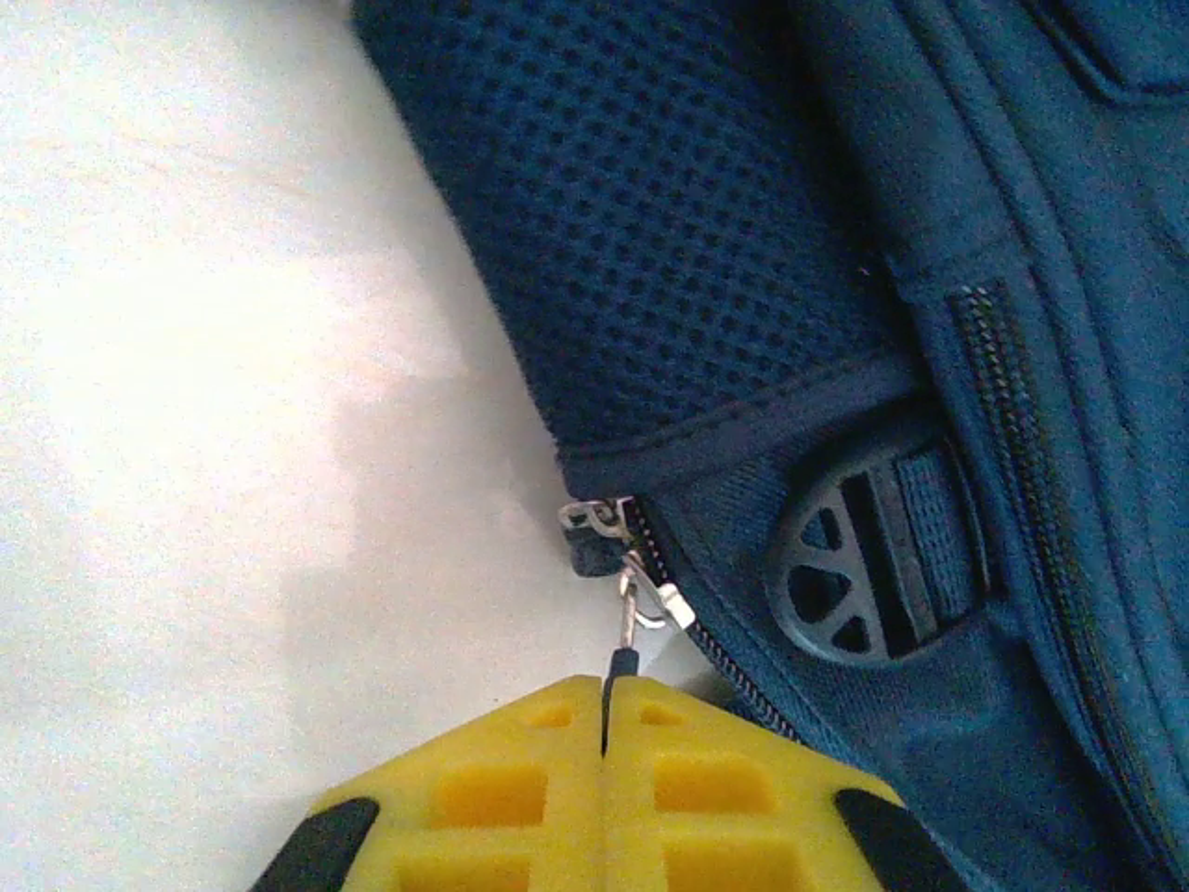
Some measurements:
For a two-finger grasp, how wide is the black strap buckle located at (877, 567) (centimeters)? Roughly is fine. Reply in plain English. From the image, the width of the black strap buckle located at (877, 567) is estimated at 3cm.
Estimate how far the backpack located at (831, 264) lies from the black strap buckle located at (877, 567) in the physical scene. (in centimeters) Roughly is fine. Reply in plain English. The straight-line distance between the black strap buckle located at (877, 567) and the backpack located at (831, 264) is 5cm.
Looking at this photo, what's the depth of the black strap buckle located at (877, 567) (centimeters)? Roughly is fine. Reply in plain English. The camera sees the black strap buckle located at (877, 567) at a depth of 11cm.
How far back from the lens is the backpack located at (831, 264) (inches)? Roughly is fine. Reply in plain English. The camera sees the backpack located at (831, 264) at a depth of 4in.
